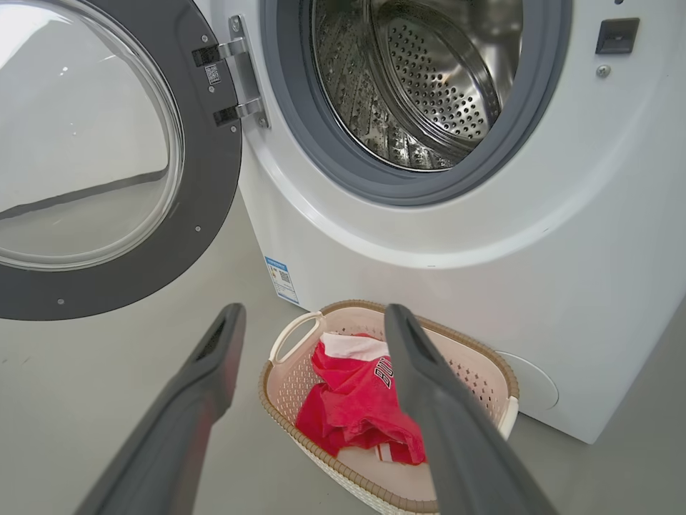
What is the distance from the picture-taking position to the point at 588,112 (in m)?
0.306

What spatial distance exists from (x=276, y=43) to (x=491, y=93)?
0.419 metres

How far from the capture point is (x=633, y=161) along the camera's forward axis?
11.37 inches

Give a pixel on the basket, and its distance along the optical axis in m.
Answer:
(489, 358), 0.466 m

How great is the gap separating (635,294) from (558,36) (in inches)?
8.97

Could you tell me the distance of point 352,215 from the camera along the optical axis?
531 millimetres

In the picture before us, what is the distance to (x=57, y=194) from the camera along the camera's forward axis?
0.396m

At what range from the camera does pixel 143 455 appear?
56 mm

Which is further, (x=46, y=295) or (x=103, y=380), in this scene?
(x=103, y=380)

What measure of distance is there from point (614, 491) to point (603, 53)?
1.621ft

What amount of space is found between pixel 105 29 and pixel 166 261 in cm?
28.7

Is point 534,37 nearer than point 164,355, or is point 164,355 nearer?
point 534,37

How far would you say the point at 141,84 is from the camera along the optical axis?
417mm

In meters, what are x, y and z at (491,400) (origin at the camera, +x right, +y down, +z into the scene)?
(0.185, 0.181, 0.449)

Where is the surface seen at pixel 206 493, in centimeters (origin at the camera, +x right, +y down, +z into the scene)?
(-20.5, 35.7, 48.3)

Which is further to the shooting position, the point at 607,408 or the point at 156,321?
the point at 156,321

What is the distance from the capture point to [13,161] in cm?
35.9

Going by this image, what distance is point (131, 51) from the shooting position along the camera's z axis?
39.6 centimetres
